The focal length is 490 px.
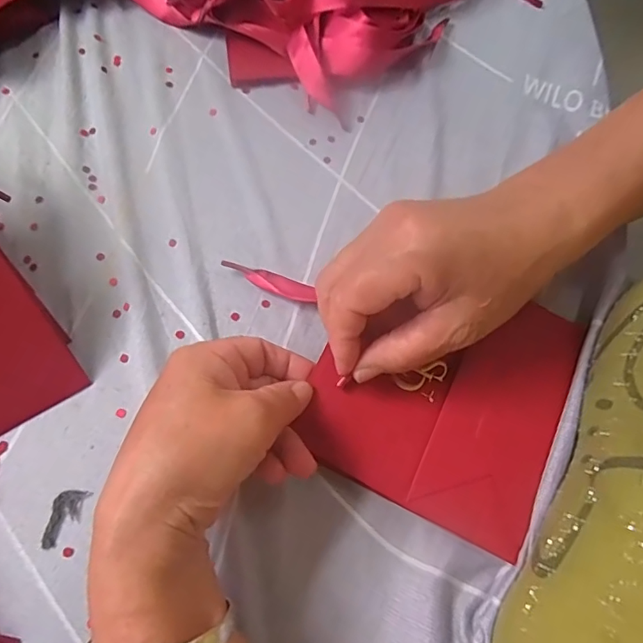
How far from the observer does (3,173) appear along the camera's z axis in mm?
328

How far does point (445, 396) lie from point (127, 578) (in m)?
0.179

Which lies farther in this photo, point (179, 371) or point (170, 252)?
point (170, 252)

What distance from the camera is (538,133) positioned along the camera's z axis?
36.0cm

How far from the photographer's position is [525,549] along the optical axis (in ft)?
0.809

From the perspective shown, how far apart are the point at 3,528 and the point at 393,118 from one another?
1.163ft

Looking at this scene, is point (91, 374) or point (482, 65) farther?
point (482, 65)

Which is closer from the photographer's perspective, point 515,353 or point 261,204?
point 515,353

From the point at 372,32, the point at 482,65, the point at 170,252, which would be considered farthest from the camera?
the point at 482,65

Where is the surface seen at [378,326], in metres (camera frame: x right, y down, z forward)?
(0.028, 0.003, 0.250)

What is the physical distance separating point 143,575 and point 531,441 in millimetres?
201

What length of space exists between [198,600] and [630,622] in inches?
6.21

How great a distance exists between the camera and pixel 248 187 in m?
0.331

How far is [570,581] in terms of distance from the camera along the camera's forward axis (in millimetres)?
205

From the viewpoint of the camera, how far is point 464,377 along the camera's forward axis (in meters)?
0.279

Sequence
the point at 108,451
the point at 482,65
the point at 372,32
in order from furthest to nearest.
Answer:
the point at 482,65 > the point at 372,32 > the point at 108,451

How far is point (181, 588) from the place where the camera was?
0.588 feet

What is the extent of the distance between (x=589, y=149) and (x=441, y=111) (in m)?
0.130

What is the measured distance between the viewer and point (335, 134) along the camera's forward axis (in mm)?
352

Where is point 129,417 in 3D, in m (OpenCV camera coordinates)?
(-0.110, 0.055, 0.270)

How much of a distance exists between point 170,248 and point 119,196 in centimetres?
5.7

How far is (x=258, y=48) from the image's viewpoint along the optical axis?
36.5 cm

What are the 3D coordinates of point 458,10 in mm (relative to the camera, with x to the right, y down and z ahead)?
(109, -251, 410)
